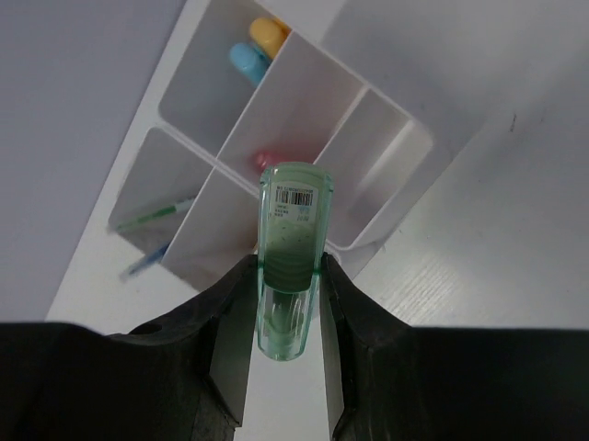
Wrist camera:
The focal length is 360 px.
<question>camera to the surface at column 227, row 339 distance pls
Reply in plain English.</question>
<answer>In this image, the depth of the surface at column 227, row 339 is roughly 84 millimetres.</answer>
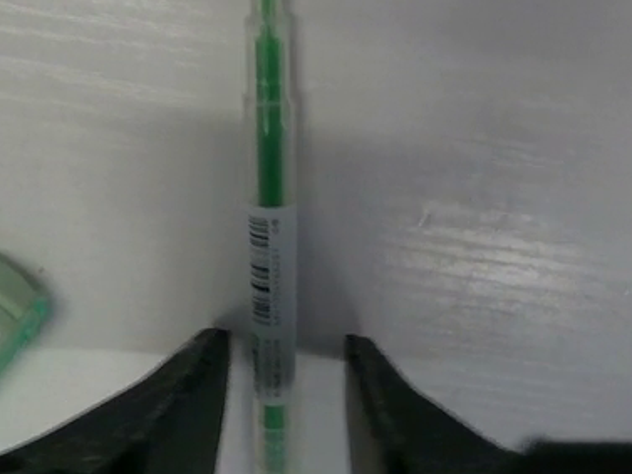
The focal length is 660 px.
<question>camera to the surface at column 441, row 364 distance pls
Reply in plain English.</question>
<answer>In this image, the depth of the surface at column 441, row 364 is roughly 153 millimetres.</answer>
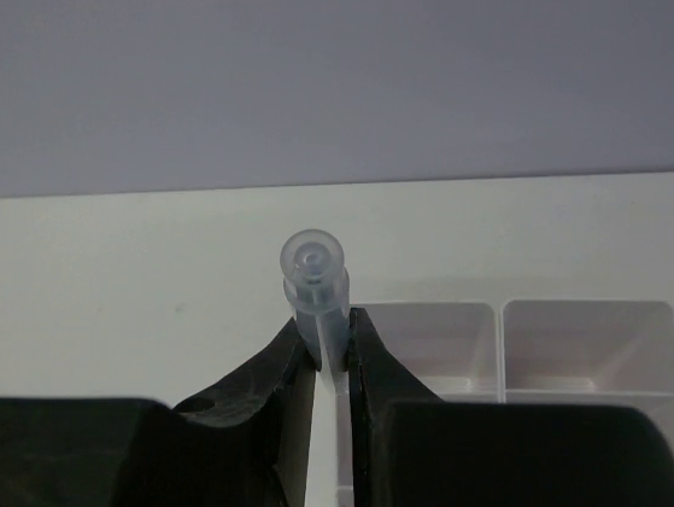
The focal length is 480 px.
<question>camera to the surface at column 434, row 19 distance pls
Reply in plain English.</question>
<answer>In this image, the depth of the surface at column 434, row 19 is roughly 345 millimetres.</answer>
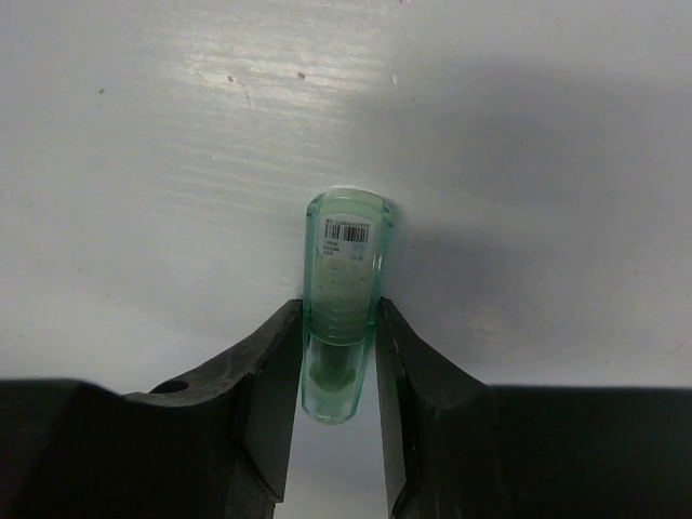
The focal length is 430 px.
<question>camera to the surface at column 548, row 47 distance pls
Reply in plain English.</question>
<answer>In this image, the depth of the surface at column 548, row 47 is roughly 117 millimetres.</answer>
